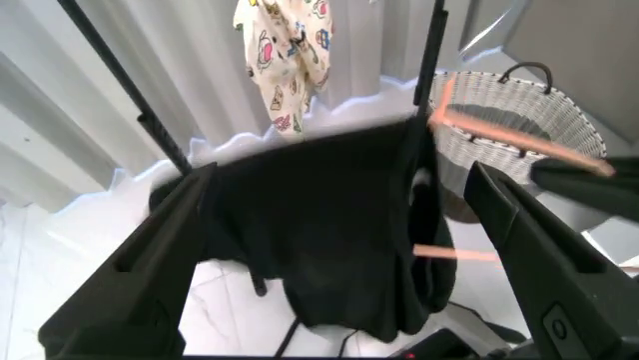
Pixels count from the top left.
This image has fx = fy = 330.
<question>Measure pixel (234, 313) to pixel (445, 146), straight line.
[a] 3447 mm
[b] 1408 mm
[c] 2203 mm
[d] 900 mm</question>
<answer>d</answer>
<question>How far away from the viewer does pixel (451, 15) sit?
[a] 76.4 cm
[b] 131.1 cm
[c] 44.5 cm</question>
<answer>b</answer>
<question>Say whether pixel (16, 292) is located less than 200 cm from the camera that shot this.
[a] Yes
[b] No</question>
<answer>a</answer>
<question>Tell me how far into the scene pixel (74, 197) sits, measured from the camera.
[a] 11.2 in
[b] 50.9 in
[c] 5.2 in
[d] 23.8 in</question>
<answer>b</answer>
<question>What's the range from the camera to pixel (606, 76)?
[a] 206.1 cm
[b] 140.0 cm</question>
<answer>b</answer>
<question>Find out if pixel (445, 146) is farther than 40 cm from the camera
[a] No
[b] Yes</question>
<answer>b</answer>
